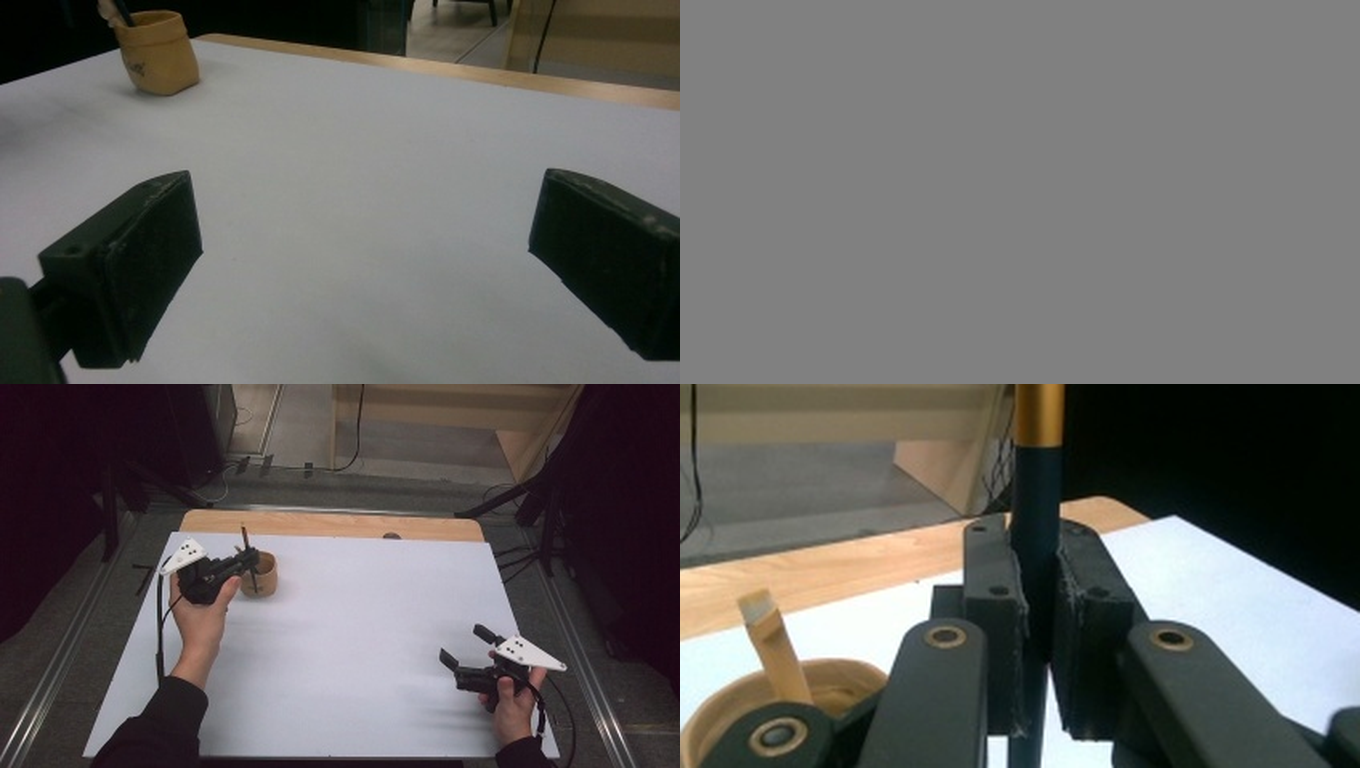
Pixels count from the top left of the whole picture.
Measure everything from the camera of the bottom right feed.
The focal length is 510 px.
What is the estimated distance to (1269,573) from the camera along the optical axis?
573 mm

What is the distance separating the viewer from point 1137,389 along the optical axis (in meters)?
1.325

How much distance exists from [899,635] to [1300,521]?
1028mm

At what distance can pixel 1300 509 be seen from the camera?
43.35 inches

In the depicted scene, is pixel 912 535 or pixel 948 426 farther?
pixel 948 426

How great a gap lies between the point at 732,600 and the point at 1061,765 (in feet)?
0.806

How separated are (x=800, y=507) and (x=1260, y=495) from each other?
151.7 centimetres

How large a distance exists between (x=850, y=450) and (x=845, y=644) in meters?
2.285

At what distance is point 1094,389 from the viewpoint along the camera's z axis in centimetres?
142.1

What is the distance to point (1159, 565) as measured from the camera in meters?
0.524

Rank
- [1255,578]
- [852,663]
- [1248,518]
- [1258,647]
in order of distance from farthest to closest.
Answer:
[1248,518], [1255,578], [1258,647], [852,663]

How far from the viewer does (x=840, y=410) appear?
150.7 cm

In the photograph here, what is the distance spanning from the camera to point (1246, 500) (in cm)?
118.1

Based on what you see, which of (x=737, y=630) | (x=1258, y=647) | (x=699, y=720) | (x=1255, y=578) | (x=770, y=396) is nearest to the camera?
(x=699, y=720)

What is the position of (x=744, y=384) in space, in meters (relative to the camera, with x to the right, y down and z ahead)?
(-0.741, -0.515, 1.284)

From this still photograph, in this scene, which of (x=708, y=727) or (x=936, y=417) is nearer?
(x=708, y=727)

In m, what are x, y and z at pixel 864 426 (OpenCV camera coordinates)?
(-0.505, -0.482, 1.590)

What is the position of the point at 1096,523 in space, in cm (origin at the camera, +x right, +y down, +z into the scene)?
(9.0, -6.4, 61.8)

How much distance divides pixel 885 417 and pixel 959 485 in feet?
1.626

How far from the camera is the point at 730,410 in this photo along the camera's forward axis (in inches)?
51.00

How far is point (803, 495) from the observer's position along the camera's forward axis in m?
1.923

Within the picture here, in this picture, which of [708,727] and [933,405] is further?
[933,405]

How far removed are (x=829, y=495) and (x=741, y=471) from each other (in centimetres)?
37.3
